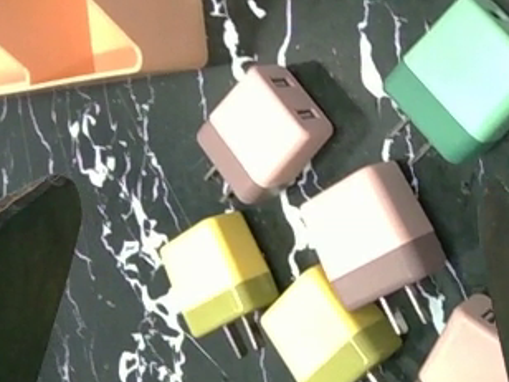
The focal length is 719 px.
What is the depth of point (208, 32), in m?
0.338
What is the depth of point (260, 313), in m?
0.331
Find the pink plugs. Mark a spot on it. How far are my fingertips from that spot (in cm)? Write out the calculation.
Where the fingertips would meet: at (273, 191), depth ~ 14.9 cm
Pink plugs: at (376, 232), depth ~ 26.5 cm
Forward = object depth - fingertip depth = 26.5 - 14.9 = 11.6 cm
Right of the fingertips ~ 3.1 cm
Down from the fingertips ~ 2.9 cm
Total distance = sqrt(forward**2 + right**2 + down**2) = sqrt(11.6**2 + 3.1**2 + 2.9**2) = 12.4 cm
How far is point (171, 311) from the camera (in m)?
0.369
